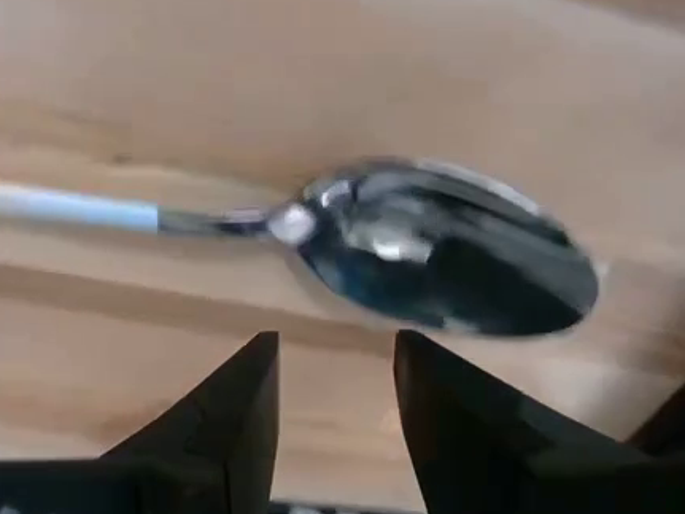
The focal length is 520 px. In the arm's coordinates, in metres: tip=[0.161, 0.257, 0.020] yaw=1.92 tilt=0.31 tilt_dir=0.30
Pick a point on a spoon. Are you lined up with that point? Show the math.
Spoon: pixel (417, 236)
Spot straight below the gripper: (340, 287)
Gap right in the picture ~ 0.017 m
Gap up in the picture ~ 0.014 m
Picture right, in the arm's axes = (cos(yaw), sin(yaw)) = (cos(1.92), sin(1.92)) = (-0.342, 0.940)
Picture up, in the arm's axes = (-sin(yaw), cos(yaw)) = (-0.940, -0.342)
Move = gap right * picture right + gap up * picture up = 0.017 * (-0.342, 0.940) + 0.014 * (-0.940, -0.342) = (-0.019, 0.011) m
Goal = tip + move = (0.161, 0.257) + (-0.019, 0.011) = (0.142, 0.268) m
Length of the move = sqrt((-0.019)**2 + 0.011**2) = 0.022 m
Lined up (within 0.02 m)? 0.022 >= 0.02, so no
